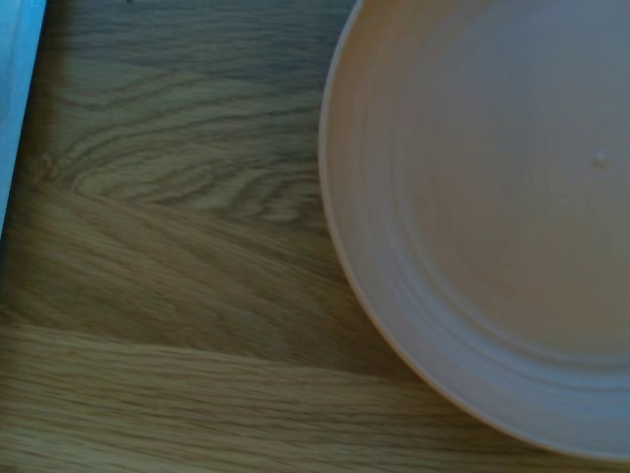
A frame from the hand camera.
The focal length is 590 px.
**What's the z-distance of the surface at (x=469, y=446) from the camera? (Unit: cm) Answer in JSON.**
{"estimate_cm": 19.3}

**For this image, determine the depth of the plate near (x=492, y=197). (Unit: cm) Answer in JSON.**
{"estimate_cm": 19.1}

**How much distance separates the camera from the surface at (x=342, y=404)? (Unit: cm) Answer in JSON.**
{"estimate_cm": 19.5}

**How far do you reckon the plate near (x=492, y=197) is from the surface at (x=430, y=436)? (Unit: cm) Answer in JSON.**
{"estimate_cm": 8.0}

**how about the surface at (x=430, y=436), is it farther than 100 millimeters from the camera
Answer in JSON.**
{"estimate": true}

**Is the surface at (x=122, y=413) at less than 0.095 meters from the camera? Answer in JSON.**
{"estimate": false}

